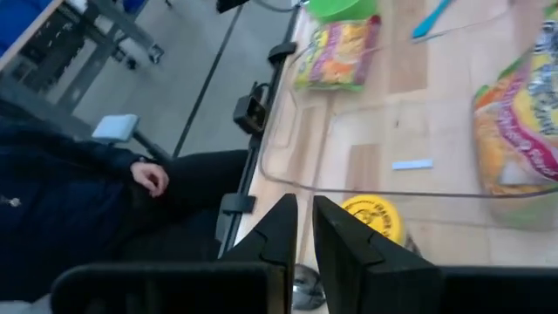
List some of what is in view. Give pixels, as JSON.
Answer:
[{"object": "seated person", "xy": [71, 192]}, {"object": "yellow-lidded jar", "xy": [370, 217]}]

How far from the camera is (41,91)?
2870 mm

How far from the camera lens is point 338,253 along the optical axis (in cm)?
7.3

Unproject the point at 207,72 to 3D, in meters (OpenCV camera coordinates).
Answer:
(-0.651, -0.770, 2.568)

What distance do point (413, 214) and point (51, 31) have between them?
3823 mm

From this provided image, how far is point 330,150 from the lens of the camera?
1.215 ft

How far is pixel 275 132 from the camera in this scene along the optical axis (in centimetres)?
44.1

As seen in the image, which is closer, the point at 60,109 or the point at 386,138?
the point at 386,138

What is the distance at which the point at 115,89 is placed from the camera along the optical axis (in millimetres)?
3213

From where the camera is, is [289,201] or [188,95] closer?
[289,201]

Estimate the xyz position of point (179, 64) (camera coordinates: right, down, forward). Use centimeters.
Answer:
(-105.0, -97.8, 297.9)

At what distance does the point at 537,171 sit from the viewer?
7.60 inches

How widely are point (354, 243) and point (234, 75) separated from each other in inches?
93.27

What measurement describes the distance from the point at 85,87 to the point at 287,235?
3.82 metres

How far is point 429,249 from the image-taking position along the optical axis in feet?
0.85

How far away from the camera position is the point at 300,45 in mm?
521

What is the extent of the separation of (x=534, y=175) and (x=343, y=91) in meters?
0.26

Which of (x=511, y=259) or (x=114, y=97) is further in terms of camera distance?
(x=114, y=97)
